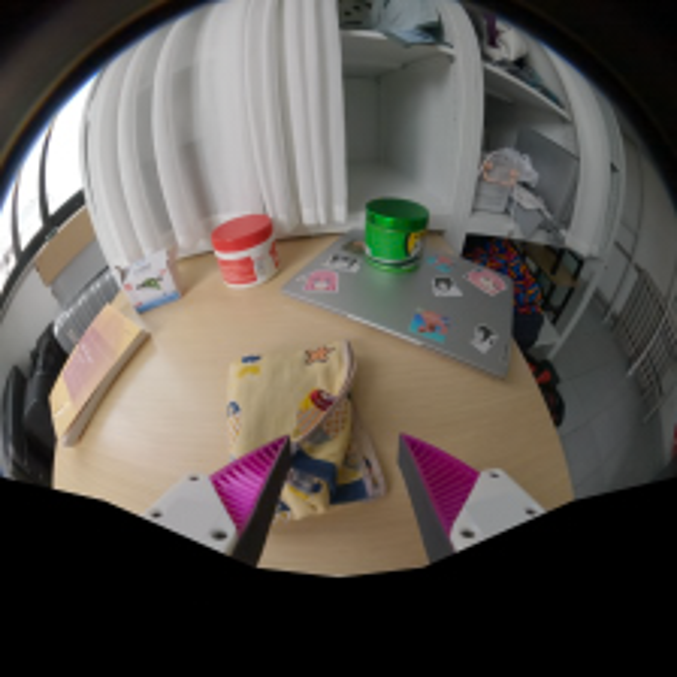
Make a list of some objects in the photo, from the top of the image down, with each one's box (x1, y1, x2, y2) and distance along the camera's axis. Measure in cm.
- clear plastic bag: [475, 148, 538, 215]; 40.3 cm
- green jar: [366, 196, 429, 272]; 32.0 cm
- red and white jar: [212, 215, 278, 287]; 33.3 cm
- silver laptop: [284, 230, 514, 378]; 32.1 cm
- colorful patterned bag: [462, 239, 544, 314]; 71.9 cm
- small white box: [115, 248, 181, 314]; 34.3 cm
- yellow patterned cloth: [227, 342, 387, 520]; 24.9 cm

